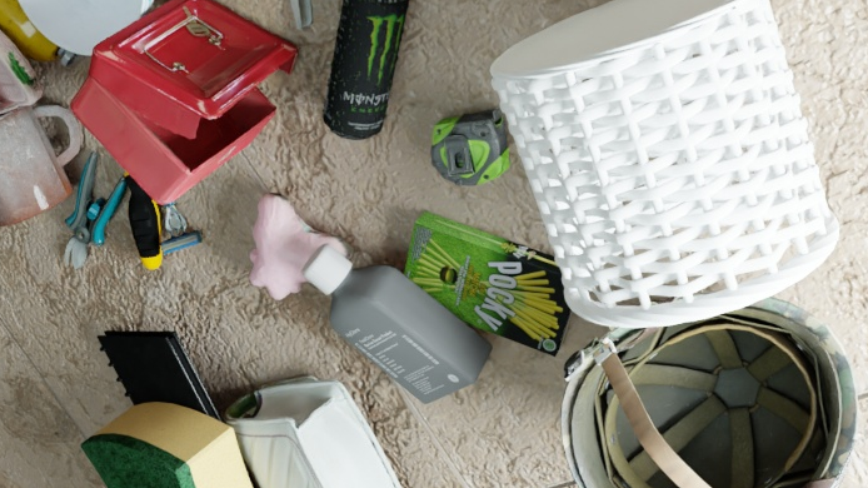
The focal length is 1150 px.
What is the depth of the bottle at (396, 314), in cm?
102.5
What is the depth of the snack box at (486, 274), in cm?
100.2
